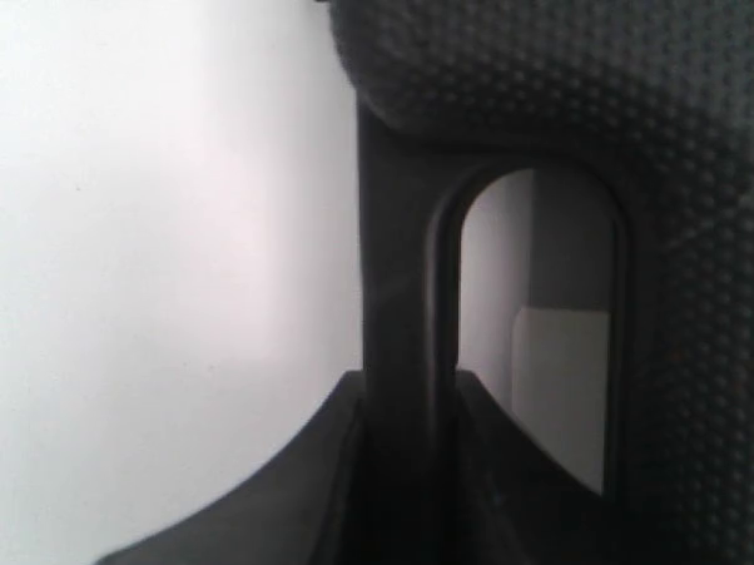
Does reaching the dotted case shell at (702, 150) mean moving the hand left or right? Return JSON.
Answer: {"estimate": "right"}
